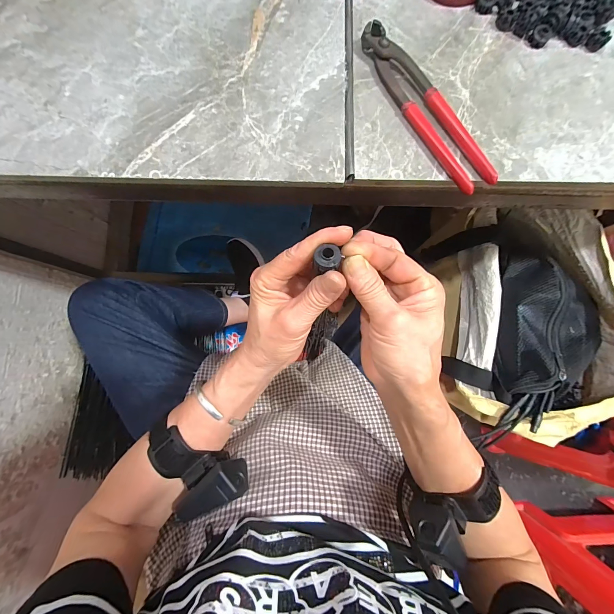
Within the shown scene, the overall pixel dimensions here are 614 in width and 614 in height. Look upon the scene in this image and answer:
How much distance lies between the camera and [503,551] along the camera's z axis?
0.253m

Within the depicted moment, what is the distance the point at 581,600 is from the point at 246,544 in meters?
0.995

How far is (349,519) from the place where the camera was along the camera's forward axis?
0.299 m

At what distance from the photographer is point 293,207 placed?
106.5 cm

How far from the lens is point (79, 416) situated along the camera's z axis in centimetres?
81.5

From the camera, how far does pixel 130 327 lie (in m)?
0.475

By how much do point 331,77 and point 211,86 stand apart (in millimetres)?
126

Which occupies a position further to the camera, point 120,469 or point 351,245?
point 120,469

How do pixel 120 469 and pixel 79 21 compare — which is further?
pixel 79 21

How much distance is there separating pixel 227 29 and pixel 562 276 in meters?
0.556

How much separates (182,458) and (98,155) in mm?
306

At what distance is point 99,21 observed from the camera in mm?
316

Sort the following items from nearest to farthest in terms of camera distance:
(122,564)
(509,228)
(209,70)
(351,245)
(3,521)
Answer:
1. (351,245)
2. (122,564)
3. (209,70)
4. (509,228)
5. (3,521)

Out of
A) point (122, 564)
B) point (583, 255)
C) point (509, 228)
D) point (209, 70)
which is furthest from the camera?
point (509, 228)

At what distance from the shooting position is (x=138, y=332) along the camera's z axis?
475mm

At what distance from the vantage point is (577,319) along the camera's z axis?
0.450m

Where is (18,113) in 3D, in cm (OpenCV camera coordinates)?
(-29.3, -19.7, 29.9)

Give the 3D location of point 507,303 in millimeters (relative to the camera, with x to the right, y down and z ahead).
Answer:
(321, -5, 471)

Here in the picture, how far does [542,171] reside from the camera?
0.297 m

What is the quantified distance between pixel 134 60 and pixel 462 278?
0.578 metres

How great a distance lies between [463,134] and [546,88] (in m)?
0.114

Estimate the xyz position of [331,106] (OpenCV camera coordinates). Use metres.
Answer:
(0.026, -0.210, 0.308)

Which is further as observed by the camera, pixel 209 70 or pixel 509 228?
pixel 509 228
